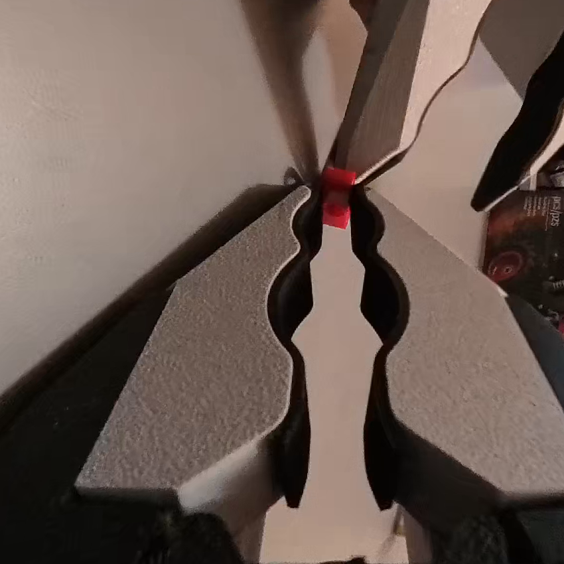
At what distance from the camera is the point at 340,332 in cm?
18.5

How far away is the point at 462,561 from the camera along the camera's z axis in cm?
5.7

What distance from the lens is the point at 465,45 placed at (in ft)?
0.400

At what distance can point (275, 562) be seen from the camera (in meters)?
0.161

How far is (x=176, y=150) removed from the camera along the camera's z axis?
0.356 ft
